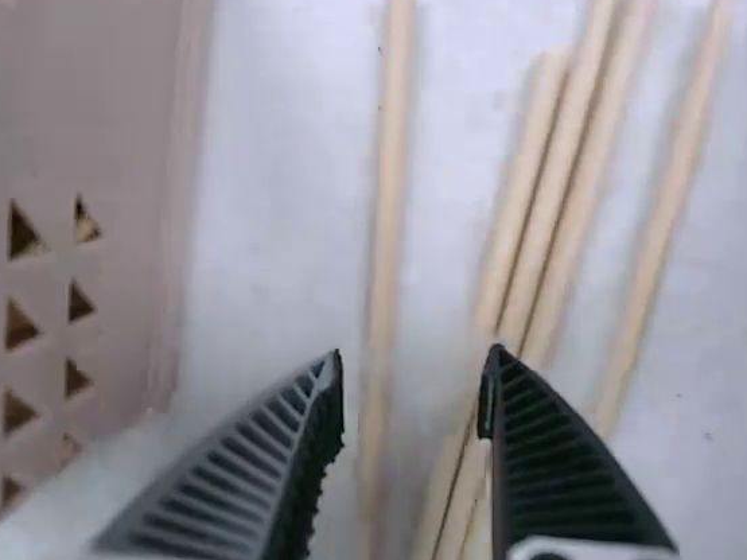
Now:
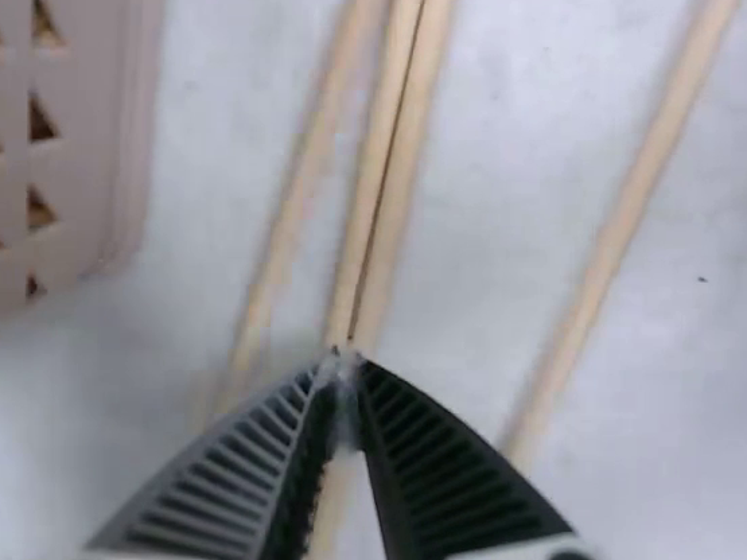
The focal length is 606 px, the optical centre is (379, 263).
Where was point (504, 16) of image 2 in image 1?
[474, 178]
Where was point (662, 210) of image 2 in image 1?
[642, 347]
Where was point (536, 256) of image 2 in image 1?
hidden
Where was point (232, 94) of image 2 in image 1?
[245, 250]
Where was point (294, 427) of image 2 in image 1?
on the gripper
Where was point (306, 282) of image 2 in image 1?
hidden
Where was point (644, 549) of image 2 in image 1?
out of view
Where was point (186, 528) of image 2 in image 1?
on the gripper
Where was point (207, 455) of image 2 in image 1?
on the gripper
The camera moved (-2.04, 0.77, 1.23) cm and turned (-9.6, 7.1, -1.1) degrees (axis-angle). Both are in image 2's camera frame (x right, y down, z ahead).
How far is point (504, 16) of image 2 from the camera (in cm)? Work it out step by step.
Match in image 1: (474, 178)
Lens distortion: small
With the camera's turn undone = (474, 178) rotated by (9.6, -7.1, 1.1) degrees = (403, 74)
Shift in x = 403 - 504 = -101 px
Pixels from centre = 403 - 379 = 24 px
Depth = (focal length * move right - pixels from centre * move ahead) / shift = (606 * (-2.04) - 24 * 1.23) / (-101) = (-1236.24 - 29.52) / (-101) = -1265.76 / (-101) = 12.5 cm
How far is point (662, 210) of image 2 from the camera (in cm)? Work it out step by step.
Match in image 1: (642, 347)
Lens distortion: small
With the camera's turn undone = (642, 347) rotated by (9.6, -7.1, 1.1) degrees = (554, 247)
Shift in x = 554 - 662 = -108 px
Pixels from centre = 554 - 379 = 175 px
Depth = (focal length * move right - pixels from centre * move ahead) / shift = (606 * (-2.04) - 175 * 1.23) / (-108) = (-1236.24 - 215.25) / (-108) = -1451.49 / (-108) = 13.4 cm
